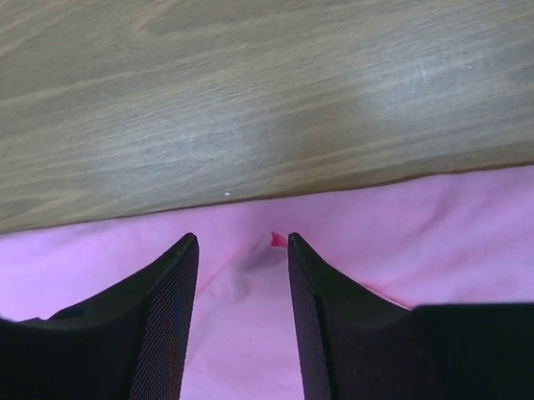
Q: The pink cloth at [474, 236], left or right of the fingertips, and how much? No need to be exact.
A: Right 9 centimeters
